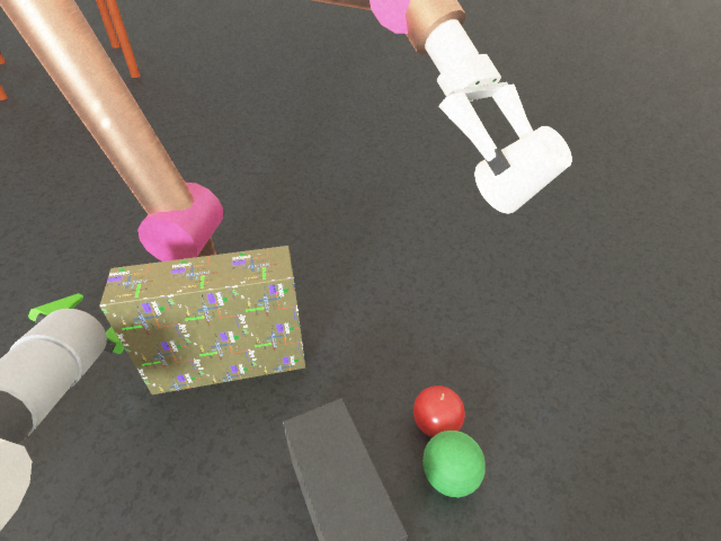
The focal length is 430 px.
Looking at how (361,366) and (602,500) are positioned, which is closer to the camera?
(602,500)

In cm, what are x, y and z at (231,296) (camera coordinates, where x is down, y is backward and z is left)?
(3.0, -48.2, 14.4)

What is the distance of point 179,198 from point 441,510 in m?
0.493

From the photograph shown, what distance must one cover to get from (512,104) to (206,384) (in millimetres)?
519

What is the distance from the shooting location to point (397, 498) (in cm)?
47.6

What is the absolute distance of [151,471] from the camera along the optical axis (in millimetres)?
496

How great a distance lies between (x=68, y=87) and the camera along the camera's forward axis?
467 millimetres

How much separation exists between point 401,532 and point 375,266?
0.453 metres

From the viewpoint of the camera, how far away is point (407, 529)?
0.454m

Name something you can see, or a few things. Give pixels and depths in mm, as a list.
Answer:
- cup (525, 169): 443 mm
- ball (454, 463): 442 mm
- box (206, 318): 496 mm

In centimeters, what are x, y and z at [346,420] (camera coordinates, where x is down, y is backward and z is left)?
(15.3, -44.0, 1.4)

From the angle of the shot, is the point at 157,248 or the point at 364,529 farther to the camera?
the point at 157,248

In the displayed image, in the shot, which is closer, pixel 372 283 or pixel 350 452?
pixel 350 452

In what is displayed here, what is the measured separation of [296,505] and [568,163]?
18.16 inches

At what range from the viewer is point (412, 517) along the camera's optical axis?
0.462m

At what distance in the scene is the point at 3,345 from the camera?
625 mm

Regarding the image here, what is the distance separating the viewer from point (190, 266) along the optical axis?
0.496m

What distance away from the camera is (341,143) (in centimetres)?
109.7
